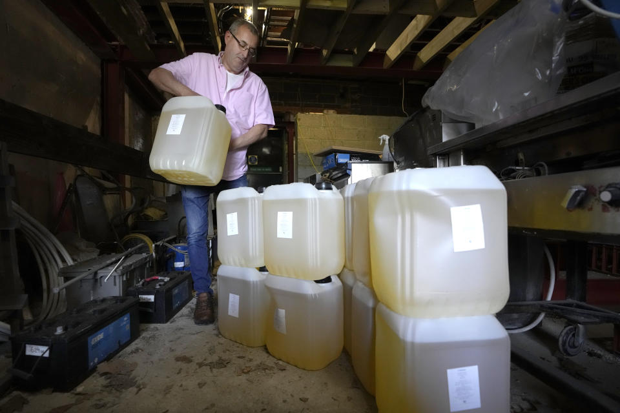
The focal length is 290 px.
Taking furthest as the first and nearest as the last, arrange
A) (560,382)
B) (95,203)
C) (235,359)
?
(95,203), (235,359), (560,382)

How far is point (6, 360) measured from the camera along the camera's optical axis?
117 centimetres

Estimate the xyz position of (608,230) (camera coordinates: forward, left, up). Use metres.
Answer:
(0.56, -0.57, -0.05)

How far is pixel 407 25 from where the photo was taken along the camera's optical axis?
2.78m

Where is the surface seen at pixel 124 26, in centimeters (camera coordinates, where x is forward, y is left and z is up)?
(261, 166, 160)

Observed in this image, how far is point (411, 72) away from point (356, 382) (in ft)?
11.9

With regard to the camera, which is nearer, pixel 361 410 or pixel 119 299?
pixel 361 410

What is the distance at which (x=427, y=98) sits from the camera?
1469 millimetres

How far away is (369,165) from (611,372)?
1.89 meters

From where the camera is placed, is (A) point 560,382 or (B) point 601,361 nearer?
(A) point 560,382

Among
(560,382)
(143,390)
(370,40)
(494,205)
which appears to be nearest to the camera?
(494,205)

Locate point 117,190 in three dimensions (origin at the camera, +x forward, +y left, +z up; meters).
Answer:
(2.55, 1.67, 0.14)

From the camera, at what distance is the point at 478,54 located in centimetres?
120

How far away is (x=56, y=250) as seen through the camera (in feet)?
5.36

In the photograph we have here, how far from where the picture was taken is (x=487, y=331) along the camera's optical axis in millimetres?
698

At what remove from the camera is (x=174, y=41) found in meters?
2.94

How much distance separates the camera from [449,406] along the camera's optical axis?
69cm

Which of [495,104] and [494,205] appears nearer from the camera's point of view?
[494,205]

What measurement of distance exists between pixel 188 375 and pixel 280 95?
4.36m

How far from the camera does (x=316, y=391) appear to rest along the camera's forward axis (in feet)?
3.27

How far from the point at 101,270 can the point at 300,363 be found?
120 centimetres

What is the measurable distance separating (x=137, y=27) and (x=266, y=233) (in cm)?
270

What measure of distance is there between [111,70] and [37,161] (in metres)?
1.63
